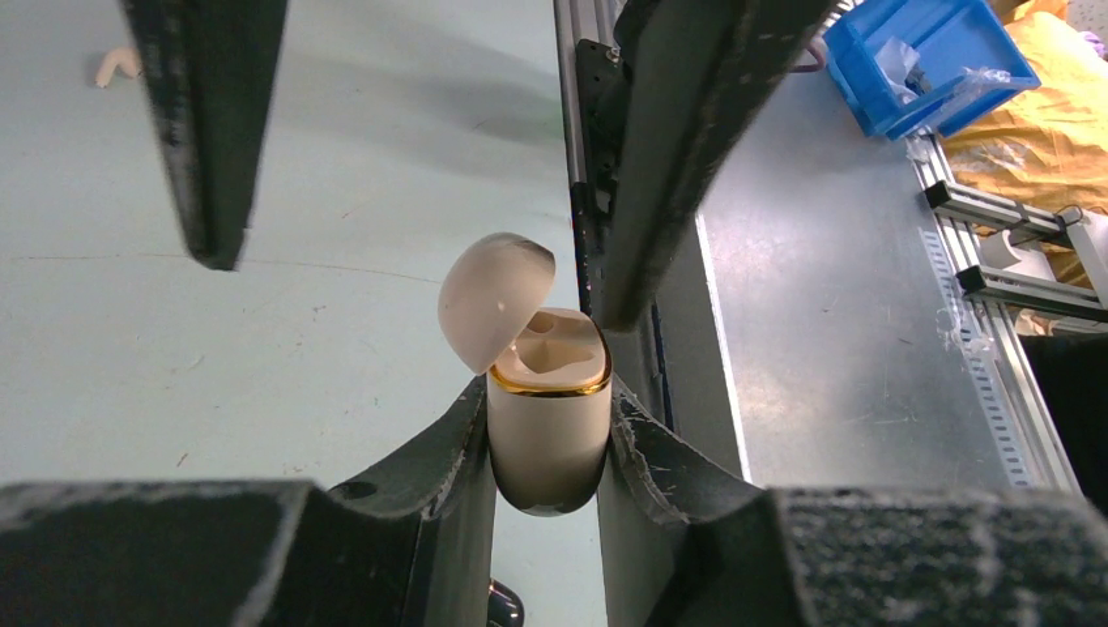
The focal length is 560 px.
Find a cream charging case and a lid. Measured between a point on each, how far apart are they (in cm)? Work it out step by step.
Cream charging case: at (536, 349), depth ≈ 10.0 cm
Lid: at (498, 284), depth ≈ 9.2 cm
Difference in the image plane ≈ 1.3 cm
Depth difference = 10.0 - 9.2 = 0.8 cm
Straight-line distance = √(difference in the image plane² + depth difference²) = √(1.3² + 0.8²) = 1.5 cm
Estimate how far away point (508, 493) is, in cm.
10.0
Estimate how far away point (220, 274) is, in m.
0.334
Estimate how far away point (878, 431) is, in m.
0.507
